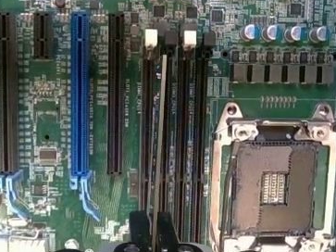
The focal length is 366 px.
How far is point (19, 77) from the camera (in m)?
0.209
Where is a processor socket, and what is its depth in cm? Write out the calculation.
Position in the image: (276, 186)
Endpoints: (273, 119), (273, 251)
Size in pixels = 251 - 119 = 132 px
Physical size ≈ 8.0 cm
Distance = focal length * physical size / size in pixels = 366 * 8.0 / 132 = 22.2 cm
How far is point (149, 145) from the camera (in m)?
0.214
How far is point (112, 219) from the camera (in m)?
0.218
